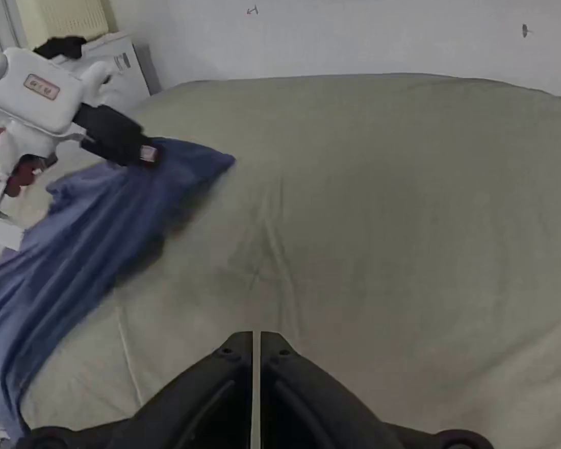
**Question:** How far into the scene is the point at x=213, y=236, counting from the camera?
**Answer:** Roughly 35.9 centimeters from the viewpoint.

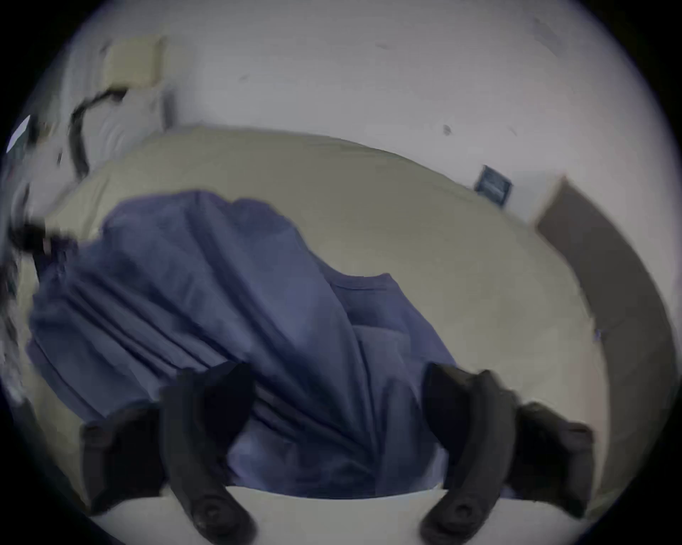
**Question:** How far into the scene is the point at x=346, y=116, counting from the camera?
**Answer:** Roughly 68.9 centimeters from the viewpoint.

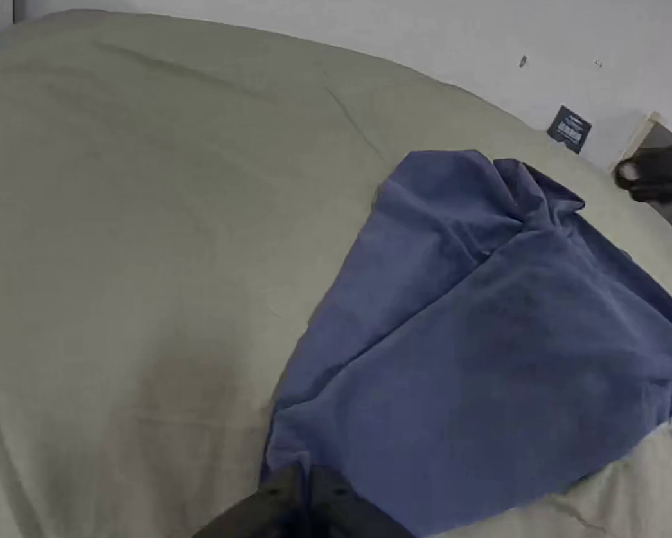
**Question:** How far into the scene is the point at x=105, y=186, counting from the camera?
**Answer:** Roughly 23.3 centimeters from the viewpoint.

